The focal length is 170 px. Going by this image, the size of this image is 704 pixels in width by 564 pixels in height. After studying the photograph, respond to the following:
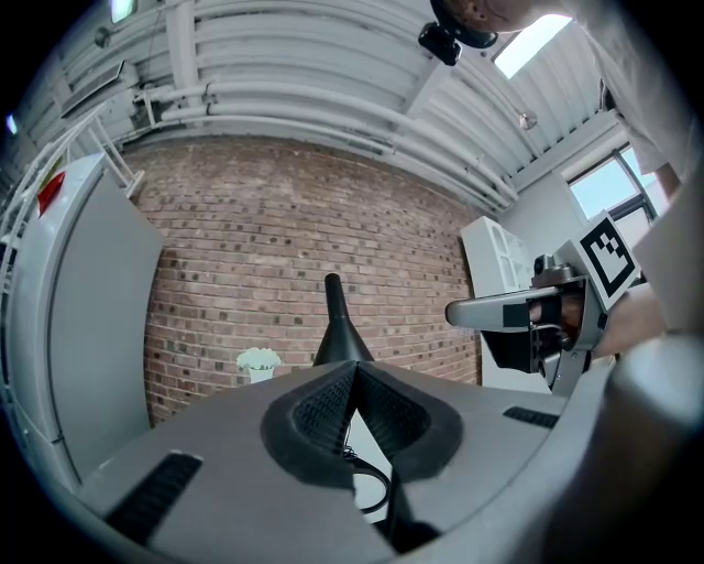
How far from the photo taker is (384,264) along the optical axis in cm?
101.5

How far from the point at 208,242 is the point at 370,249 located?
91.9 centimetres

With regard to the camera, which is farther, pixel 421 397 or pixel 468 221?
pixel 468 221

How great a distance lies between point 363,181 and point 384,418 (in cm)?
138.2

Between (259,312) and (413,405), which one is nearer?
(413,405)

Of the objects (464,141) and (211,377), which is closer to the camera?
(211,377)

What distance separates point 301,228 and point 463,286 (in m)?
1.295

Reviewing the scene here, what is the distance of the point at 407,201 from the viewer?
1.273m

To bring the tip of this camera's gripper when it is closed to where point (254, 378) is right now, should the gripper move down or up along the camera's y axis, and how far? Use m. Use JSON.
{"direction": "down", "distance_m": 0.244}

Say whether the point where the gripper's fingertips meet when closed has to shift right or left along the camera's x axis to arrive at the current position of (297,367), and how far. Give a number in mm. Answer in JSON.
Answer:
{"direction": "left", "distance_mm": 271}

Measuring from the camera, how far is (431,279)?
111.8 cm

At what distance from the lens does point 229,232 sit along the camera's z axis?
749mm

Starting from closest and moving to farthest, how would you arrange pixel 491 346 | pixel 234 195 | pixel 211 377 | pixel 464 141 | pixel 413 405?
1. pixel 413 405
2. pixel 491 346
3. pixel 211 377
4. pixel 234 195
5. pixel 464 141

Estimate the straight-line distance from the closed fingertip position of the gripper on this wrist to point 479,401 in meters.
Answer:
0.075

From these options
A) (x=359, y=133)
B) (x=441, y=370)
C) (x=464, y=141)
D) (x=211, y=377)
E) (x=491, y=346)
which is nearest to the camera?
(x=491, y=346)

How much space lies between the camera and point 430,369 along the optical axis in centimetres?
92.4

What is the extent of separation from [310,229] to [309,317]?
49.2 cm

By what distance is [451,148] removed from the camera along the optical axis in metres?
1.114

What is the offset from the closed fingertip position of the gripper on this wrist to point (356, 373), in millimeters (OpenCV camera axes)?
(-6, 10, -6)

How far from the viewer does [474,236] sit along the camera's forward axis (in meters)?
1.179

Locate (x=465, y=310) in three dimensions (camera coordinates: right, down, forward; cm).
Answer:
(9.7, 2.6, 12.7)

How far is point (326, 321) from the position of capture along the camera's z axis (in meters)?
0.807

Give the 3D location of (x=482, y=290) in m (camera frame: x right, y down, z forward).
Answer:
(0.997, 0.081, 1.098)

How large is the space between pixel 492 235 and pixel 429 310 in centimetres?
79.9

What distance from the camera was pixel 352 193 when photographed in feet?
3.595

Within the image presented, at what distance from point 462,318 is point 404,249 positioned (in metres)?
1.037

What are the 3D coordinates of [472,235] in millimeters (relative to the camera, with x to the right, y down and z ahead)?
(1001, -377, 1201)
